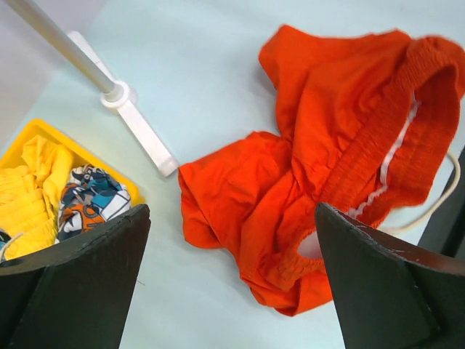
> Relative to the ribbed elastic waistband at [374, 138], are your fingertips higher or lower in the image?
Lower.
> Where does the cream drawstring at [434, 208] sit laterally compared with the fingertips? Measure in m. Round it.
Right: 0.27 metres.
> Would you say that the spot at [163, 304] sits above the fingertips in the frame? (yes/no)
No.
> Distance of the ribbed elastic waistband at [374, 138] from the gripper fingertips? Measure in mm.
295 millimetres.
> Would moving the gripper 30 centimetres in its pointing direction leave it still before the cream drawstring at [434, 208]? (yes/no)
No.
